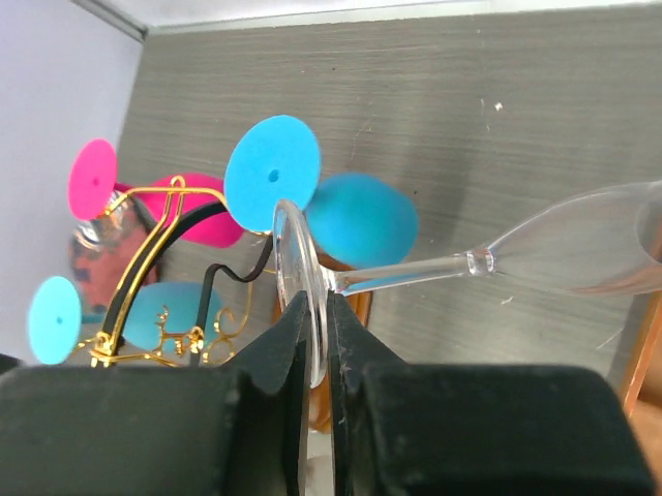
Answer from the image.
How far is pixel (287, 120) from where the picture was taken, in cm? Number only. 25.5
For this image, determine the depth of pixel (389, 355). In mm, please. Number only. 88
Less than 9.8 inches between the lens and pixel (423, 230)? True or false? false
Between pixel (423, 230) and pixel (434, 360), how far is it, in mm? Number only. 145
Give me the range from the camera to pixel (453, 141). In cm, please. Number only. 46.3
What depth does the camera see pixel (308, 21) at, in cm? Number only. 59.4
